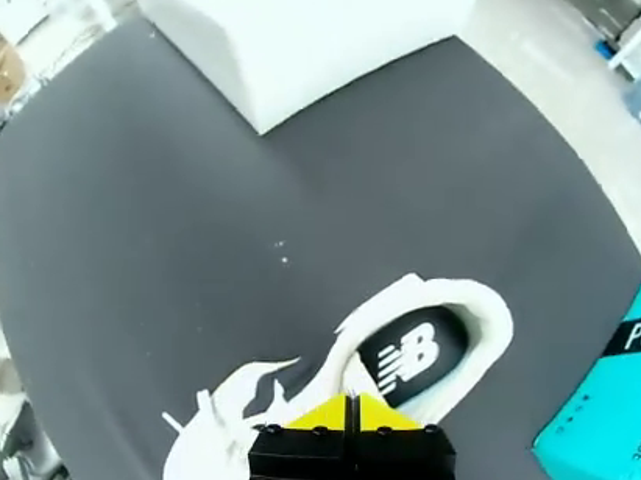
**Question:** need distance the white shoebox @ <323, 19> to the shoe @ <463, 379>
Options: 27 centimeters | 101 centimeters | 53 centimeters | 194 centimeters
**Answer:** 27 centimeters

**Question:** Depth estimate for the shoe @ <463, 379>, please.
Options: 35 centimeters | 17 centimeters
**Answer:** 17 centimeters

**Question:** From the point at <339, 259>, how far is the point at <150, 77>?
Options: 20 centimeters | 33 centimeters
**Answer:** 33 centimeters

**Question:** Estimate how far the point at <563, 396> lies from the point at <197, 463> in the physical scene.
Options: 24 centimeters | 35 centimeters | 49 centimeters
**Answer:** 35 centimeters

